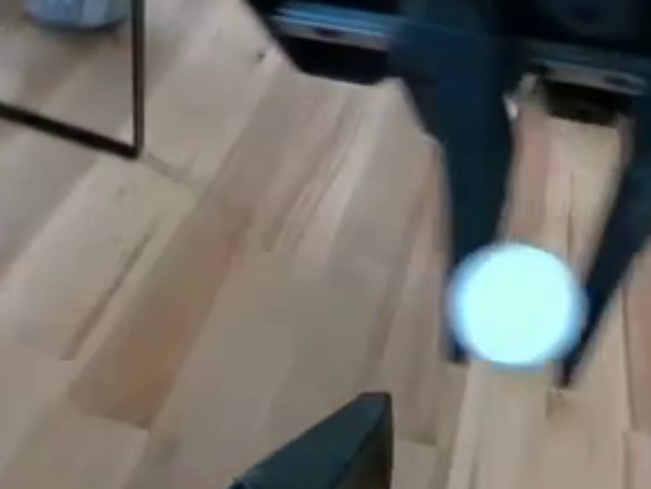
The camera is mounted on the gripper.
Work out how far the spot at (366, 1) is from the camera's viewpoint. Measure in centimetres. 20.9 cm
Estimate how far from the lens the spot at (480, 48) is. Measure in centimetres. 17.6 cm
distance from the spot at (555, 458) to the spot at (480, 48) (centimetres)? 23.7 cm
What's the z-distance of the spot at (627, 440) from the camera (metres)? 0.353 m
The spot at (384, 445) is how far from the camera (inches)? 3.7 in
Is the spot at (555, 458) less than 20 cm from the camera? No
